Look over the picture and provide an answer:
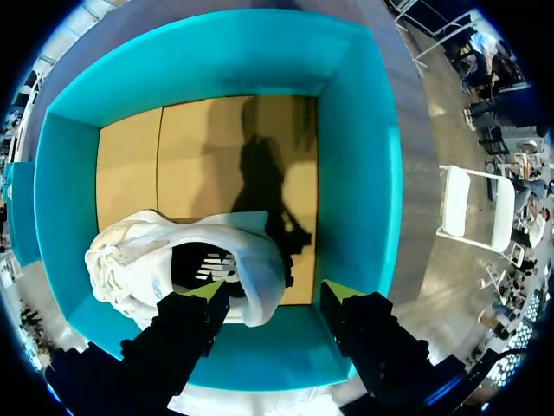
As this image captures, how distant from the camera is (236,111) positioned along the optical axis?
0.20 m

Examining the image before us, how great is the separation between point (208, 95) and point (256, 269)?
212 millimetres

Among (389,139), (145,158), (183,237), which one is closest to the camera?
(389,139)

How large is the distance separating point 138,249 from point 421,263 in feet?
1.37

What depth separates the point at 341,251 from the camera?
0.15 m

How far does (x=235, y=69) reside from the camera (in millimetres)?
140

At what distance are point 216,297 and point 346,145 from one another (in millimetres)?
146

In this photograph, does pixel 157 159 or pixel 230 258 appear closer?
pixel 230 258

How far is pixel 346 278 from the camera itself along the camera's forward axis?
0.452ft

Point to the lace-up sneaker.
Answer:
[186,261]

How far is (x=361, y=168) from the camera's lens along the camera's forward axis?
4.64 inches

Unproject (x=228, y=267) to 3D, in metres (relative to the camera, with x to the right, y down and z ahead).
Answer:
(-0.048, 0.056, 0.175)

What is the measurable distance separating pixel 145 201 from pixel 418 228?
42.7 centimetres

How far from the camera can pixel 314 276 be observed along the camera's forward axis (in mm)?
228

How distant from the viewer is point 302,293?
0.23 m

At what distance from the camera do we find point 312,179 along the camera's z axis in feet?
0.71

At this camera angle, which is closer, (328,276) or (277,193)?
(328,276)

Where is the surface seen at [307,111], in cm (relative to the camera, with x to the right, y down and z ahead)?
(4.1, -12.8, 20.5)
